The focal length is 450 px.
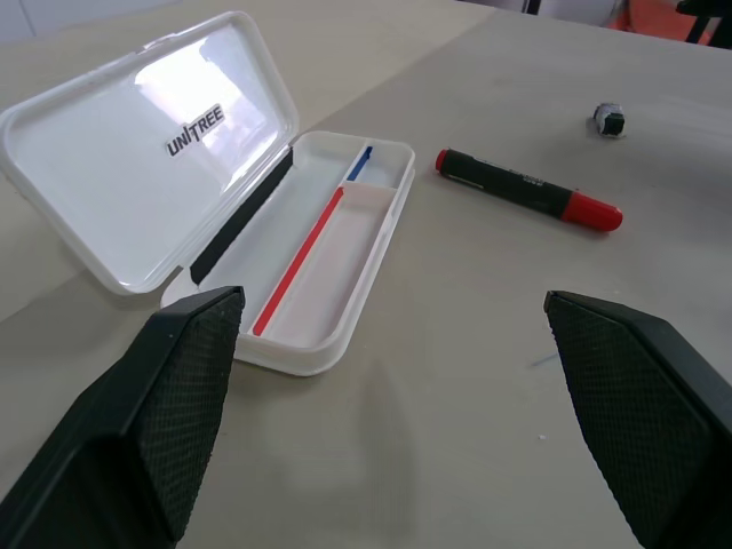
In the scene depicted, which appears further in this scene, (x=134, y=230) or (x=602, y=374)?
(x=134, y=230)

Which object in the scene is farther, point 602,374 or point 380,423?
point 380,423

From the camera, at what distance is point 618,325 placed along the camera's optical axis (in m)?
0.076

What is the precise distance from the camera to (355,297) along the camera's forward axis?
218mm

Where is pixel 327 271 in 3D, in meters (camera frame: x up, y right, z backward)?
(0.002, -0.021, -0.251)

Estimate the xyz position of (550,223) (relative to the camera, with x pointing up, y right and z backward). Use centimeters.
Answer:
(3.4, 12.0, -29.1)

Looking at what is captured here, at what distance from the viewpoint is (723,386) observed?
2.44 inches

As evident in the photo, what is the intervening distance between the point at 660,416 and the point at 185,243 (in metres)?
0.234

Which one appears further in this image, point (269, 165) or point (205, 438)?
point (269, 165)

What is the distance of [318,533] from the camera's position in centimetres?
15.1

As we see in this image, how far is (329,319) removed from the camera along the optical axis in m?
0.227

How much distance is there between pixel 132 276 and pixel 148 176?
5.3 centimetres

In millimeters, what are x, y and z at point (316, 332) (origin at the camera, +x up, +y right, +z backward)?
(-28, -24, -221)

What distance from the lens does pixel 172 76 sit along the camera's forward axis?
0.241 m

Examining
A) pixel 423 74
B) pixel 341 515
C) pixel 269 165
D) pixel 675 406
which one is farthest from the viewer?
pixel 423 74

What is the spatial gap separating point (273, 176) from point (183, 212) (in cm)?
7.0

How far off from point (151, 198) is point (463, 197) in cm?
19.4

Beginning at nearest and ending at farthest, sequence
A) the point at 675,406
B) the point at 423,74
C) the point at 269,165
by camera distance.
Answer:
the point at 675,406
the point at 269,165
the point at 423,74

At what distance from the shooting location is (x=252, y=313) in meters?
0.230

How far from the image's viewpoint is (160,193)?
9.37 inches

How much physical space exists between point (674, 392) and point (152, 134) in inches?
9.75

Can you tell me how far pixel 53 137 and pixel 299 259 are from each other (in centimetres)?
12.5

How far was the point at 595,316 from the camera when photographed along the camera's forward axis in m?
0.084
